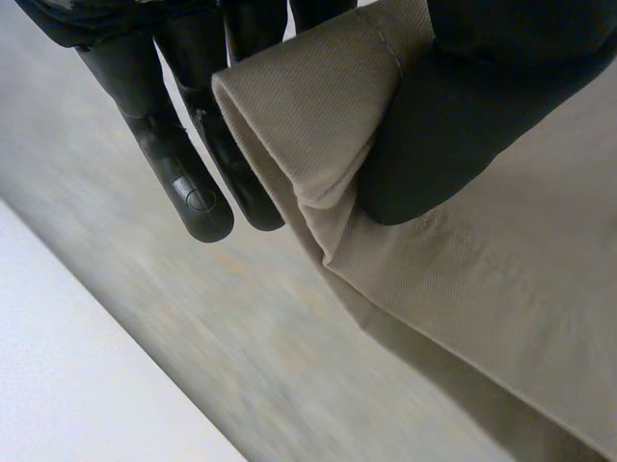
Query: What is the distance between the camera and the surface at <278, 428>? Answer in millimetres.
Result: 599 mm or so.
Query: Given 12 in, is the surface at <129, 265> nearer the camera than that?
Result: No
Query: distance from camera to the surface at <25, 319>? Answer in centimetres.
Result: Maybe 65.4 cm.
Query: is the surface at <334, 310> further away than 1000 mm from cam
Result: No
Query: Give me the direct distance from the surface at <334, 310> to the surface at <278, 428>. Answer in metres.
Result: My estimate is 0.210 m.
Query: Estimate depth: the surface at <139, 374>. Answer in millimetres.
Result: Around 655 mm.
